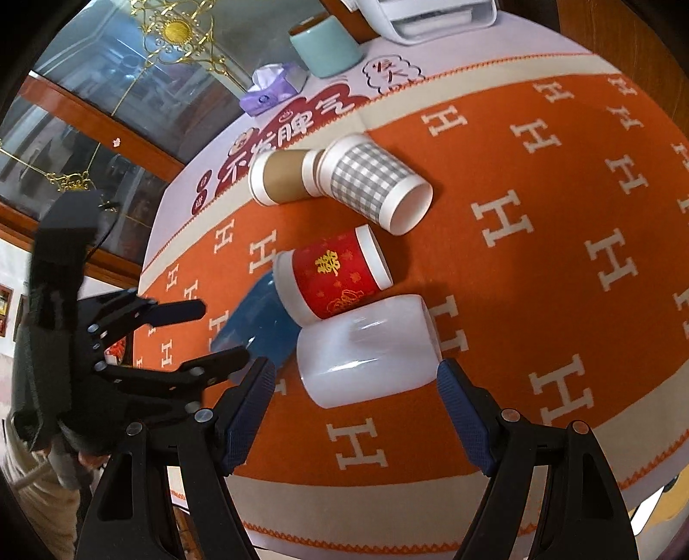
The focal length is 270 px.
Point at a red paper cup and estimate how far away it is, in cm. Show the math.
Pixel: (324, 278)
Endpoints: (278, 295), (382, 255)
Size in pixels = sqrt((382 - 278)^2 + (295 - 255)^2) = 111 px
True size: about 8.3 cm
Depth = focal length * true size / size in pixels = 270 * 8.3 / 111 = 20.2 cm
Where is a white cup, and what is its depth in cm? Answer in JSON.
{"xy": [381, 349], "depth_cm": 16.2}
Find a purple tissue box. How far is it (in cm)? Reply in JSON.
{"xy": [290, 80], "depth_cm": 39.5}
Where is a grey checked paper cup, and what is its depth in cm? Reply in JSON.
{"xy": [362, 175], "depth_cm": 19.7}
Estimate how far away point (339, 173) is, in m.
0.207
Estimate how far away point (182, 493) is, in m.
0.290
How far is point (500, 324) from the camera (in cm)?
18.0
